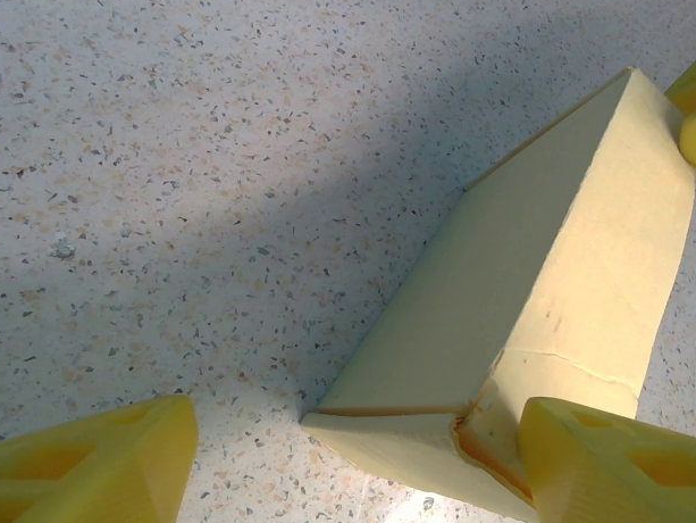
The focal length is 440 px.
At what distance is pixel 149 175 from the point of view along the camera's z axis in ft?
0.582

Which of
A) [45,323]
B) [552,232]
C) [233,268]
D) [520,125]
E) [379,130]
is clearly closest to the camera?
[552,232]

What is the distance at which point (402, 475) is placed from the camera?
144mm

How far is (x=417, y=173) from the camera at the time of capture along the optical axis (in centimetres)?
23.4

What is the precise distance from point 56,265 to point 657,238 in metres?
0.196

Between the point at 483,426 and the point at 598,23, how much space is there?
0.398 meters

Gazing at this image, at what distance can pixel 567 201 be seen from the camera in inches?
4.88

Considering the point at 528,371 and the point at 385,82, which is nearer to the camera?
the point at 528,371

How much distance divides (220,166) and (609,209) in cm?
14.8

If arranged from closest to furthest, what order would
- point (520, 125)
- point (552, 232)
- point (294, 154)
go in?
point (552, 232) → point (294, 154) → point (520, 125)

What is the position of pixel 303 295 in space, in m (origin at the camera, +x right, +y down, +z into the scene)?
(-0.019, 0.014, 0.190)

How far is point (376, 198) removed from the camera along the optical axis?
0.219m

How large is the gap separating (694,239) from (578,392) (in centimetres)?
30.6

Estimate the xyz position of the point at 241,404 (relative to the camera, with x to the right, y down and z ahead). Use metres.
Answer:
(-0.040, 0.054, 0.168)

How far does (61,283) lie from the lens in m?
0.155

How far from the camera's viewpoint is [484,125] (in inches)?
10.50

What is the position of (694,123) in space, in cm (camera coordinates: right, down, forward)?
(11.4, -4.5, 14.2)

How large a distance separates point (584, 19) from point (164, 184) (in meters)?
0.358

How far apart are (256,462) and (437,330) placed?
0.086m

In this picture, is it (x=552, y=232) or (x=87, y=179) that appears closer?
(x=552, y=232)

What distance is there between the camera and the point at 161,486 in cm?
8.0

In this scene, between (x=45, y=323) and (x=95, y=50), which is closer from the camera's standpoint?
(x=45, y=323)

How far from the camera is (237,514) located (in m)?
0.157
